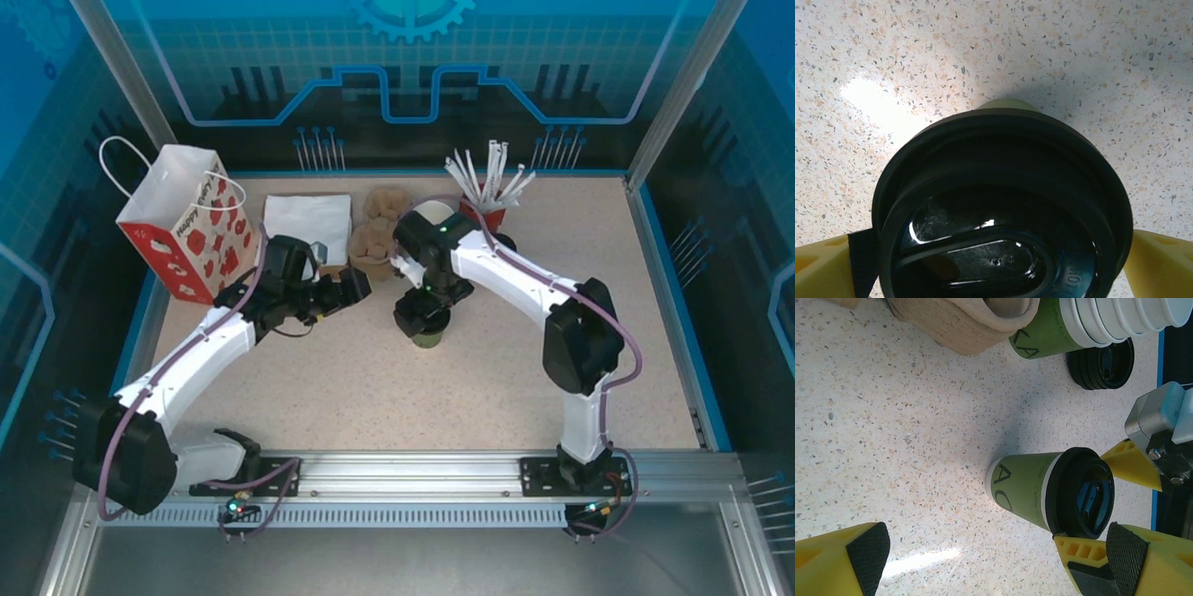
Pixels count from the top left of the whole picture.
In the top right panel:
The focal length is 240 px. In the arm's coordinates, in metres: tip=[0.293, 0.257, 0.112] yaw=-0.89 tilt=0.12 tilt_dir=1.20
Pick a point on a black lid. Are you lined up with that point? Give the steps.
Black lid: at (1000, 187)
Where the gripper would land: (998, 241)
Gap right in the picture ≈ 0.002 m
Gap up in the picture ≈ 0.032 m
Picture right, in the arm's axes = (cos(yaw), sin(yaw)) = (cos(-0.89), sin(-0.89)) = (0.629, -0.777)
Picture up, in the arm's axes = (-sin(yaw), cos(yaw)) = (0.777, 0.629)
Move = gap right × picture right + gap up × picture up = 0.002 × (0.629, -0.777) + 0.032 × (0.777, 0.629) = (0.026, 0.019) m
Target = tip + move = (0.293, 0.257) + (0.026, 0.019) = (0.319, 0.276) m
Length of the move = √(0.026² + 0.019²) = 0.032 m
Lined up (within 0.02 m)? 0.032 ≥ 0.02, so no
